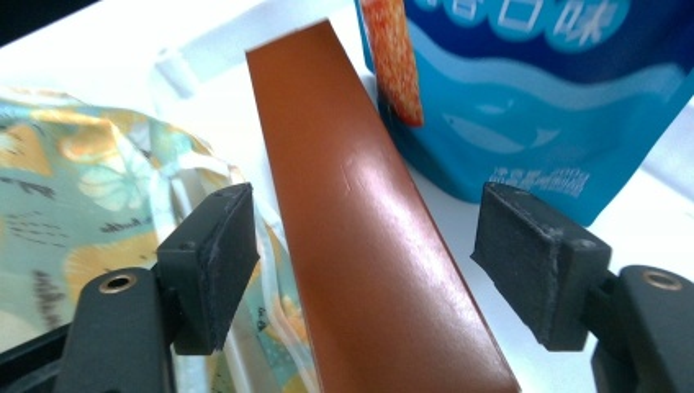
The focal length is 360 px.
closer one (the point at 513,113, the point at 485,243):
the point at 485,243
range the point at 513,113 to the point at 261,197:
14 cm
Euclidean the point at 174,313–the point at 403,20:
11 cm
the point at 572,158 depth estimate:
13 cm
